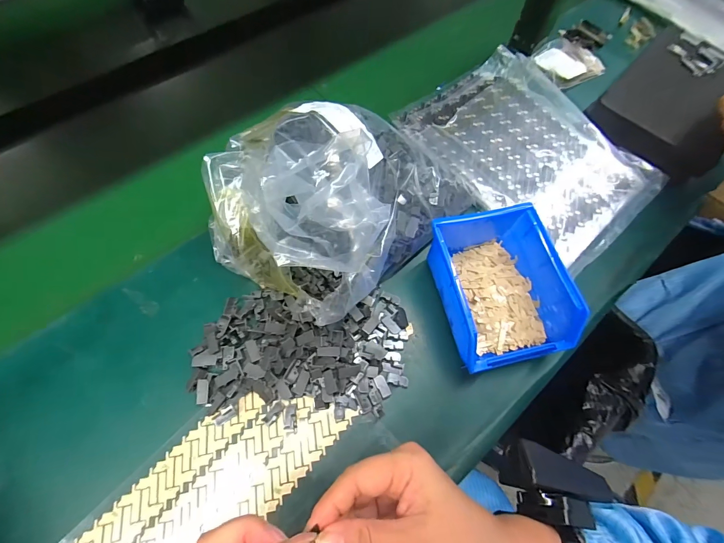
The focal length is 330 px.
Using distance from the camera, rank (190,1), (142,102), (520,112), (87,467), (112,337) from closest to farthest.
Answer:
(87,467) < (112,337) < (520,112) < (142,102) < (190,1)

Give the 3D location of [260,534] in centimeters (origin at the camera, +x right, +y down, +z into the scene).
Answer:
(-5.5, 14.2, 17.9)

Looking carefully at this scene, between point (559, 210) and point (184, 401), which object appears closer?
point (184, 401)

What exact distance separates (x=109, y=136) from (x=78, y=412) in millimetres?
426

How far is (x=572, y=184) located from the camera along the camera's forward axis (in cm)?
40.9

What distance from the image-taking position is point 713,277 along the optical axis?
0.471 m

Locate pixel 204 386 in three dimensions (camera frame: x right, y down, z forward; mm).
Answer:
(-144, 105, 303)

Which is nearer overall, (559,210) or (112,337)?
(112,337)

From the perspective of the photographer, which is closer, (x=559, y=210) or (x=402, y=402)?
(x=402, y=402)

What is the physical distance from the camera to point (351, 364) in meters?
0.311

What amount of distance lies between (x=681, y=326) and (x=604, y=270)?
0.254 metres

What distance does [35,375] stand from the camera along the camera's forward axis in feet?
1.010

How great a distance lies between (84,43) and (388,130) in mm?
666

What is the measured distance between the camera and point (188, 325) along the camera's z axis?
0.331 meters

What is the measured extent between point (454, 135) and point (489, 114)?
7.4 centimetres

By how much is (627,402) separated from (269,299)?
1.668 feet

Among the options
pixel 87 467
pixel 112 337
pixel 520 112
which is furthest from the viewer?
pixel 520 112

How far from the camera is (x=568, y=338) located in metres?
0.306

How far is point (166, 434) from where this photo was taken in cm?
29.2

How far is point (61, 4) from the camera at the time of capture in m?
0.602

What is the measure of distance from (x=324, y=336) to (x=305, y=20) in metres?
0.616

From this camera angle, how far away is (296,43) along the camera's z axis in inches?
24.96

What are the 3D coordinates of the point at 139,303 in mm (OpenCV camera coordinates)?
(-229, 33, 342)
